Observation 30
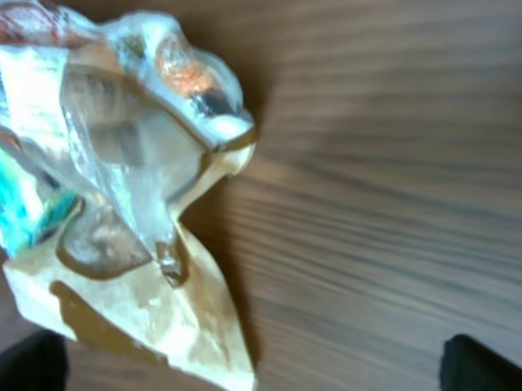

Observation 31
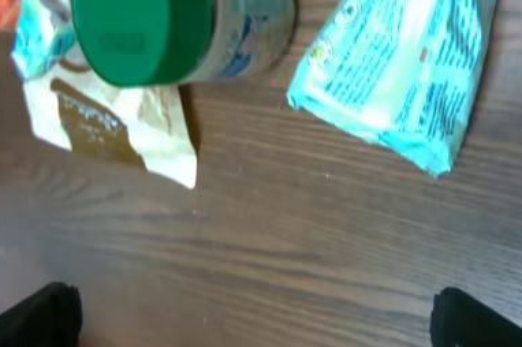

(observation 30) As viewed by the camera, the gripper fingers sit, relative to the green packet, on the right.
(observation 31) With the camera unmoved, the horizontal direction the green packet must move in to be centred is left.
